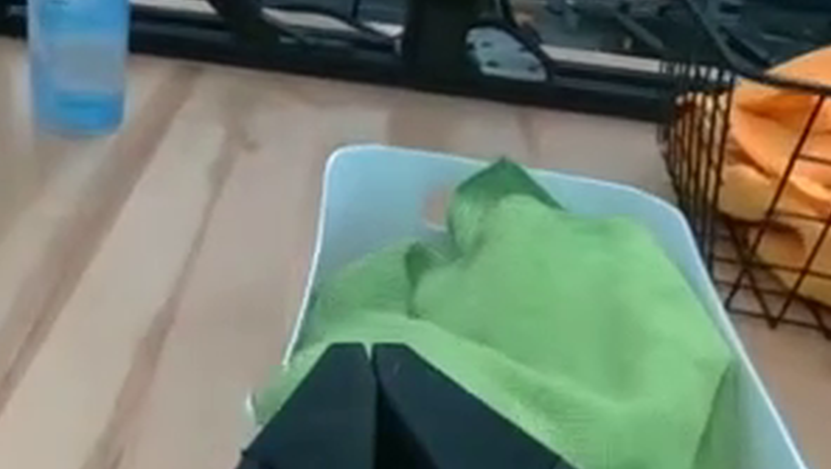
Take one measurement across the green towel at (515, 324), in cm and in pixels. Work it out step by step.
Physical size ~ 13.7 cm
Endpoints: (329, 276), (728, 380)
Size in pixels = sqrt((728 - 329)**2 + (380 - 276)**2) = 412 px
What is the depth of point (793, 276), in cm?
44.8
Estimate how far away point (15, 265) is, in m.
0.41
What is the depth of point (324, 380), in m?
0.09
